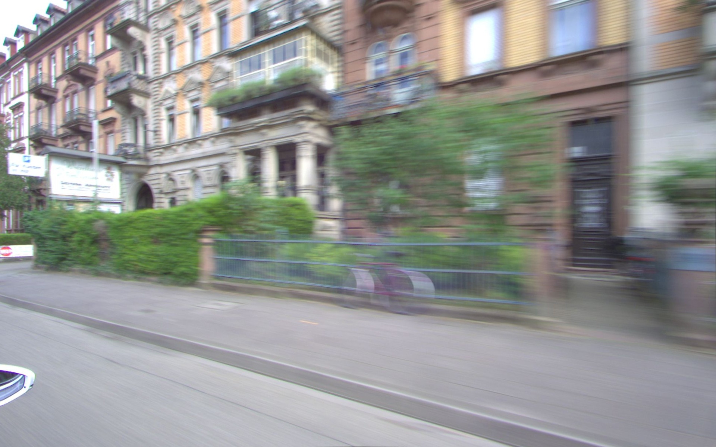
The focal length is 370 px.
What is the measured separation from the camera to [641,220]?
9.16 metres

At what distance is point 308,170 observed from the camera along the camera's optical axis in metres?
12.5

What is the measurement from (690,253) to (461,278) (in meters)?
4.91

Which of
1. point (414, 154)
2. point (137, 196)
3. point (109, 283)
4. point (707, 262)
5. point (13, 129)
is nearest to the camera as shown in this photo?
point (707, 262)

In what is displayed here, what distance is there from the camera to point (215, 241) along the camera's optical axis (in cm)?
892

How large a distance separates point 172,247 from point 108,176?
9669 mm

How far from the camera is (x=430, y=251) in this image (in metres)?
6.94

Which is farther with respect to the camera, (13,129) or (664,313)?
(13,129)

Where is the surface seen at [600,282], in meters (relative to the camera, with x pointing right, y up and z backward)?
(5.74, -1.19, -8.70)

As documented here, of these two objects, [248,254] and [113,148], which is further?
[113,148]

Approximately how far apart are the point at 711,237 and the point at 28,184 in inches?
1392

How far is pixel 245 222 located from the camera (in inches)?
351

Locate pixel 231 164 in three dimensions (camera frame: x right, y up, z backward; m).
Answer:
(-6.12, 3.03, -17.58)

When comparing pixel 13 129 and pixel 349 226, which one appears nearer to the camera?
pixel 349 226

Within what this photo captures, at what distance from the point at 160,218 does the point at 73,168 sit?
28.6 feet

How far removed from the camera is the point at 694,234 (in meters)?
4.13

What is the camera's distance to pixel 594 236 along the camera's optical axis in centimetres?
999

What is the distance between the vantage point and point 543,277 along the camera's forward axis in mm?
4969

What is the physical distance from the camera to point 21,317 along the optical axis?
6920mm

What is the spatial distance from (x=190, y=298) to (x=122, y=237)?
4.84 m

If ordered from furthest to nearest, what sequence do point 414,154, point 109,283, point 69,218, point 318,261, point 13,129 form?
point 13,129 → point 69,218 → point 109,283 → point 318,261 → point 414,154

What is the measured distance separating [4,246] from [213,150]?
36.8ft

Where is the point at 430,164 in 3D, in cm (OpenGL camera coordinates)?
(135, 119, -686)
